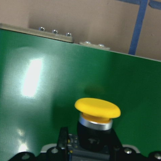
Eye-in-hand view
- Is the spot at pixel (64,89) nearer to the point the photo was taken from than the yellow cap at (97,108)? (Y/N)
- N
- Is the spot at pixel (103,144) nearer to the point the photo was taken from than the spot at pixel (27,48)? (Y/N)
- Y
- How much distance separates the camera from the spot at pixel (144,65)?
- around 0.165 meters
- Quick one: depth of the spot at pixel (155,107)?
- around 0.173 meters
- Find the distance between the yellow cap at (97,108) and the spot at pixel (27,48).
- around 0.092 meters
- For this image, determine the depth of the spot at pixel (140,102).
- around 0.171 meters
